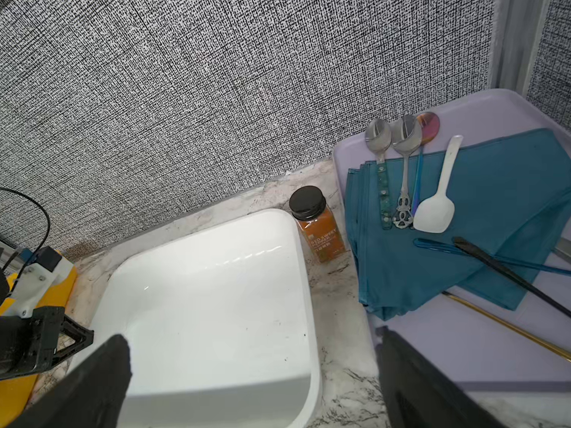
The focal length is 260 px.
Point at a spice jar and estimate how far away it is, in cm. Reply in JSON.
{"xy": [317, 225], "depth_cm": 31.7}
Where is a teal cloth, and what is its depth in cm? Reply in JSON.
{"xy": [489, 206], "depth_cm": 30.3}
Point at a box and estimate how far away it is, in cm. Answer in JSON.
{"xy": [212, 300], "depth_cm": 37.6}
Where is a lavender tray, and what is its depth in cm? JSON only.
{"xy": [489, 110], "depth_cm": 39.4}
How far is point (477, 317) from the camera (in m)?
0.253
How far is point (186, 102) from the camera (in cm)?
49.0
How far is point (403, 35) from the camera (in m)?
0.413
